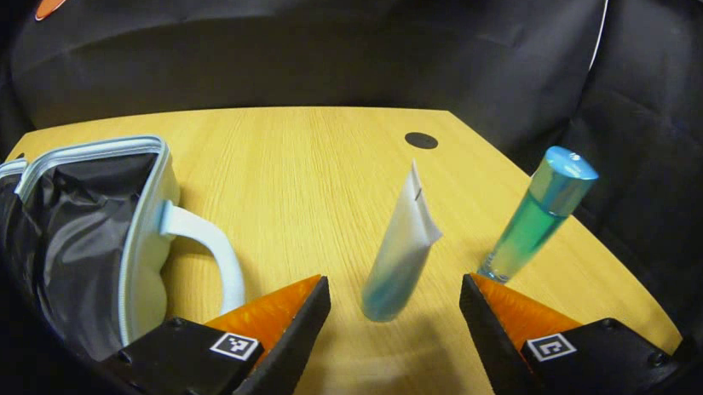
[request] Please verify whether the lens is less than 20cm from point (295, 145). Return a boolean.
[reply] false
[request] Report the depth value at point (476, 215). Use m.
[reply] about 0.274m
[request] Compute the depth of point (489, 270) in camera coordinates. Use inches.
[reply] about 7.8in
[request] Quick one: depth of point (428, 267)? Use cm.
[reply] about 22.1cm
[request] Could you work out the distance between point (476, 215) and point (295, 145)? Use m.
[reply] about 0.248m
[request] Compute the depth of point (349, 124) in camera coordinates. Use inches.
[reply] about 16.1in
